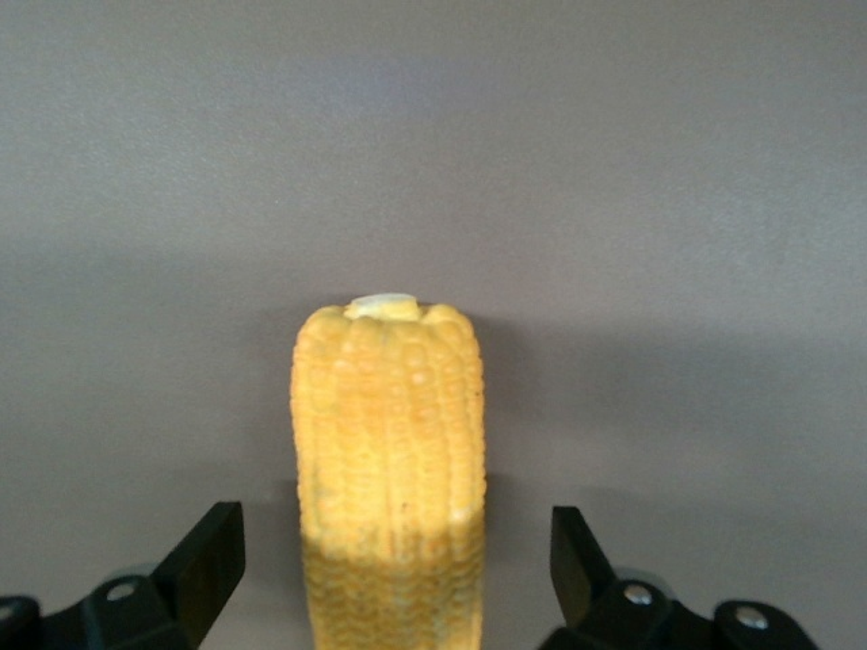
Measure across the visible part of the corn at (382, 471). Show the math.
Real size ~ 4.7 cm
Opposite edges: (298, 471), (484, 471)
Size in pixels = 484 - 298 = 186 px
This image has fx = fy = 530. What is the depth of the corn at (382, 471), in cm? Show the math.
Distance = focal length * real size / size in pixels = 530 * 4.7 / 186 = 13.4 cm
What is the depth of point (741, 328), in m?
0.16
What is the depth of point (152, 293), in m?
0.16
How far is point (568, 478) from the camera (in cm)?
16.8
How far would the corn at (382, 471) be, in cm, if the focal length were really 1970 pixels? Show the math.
Distance = focal length * real size / size in pixels = 1970 * 4.7 / 186 = 49.8 cm
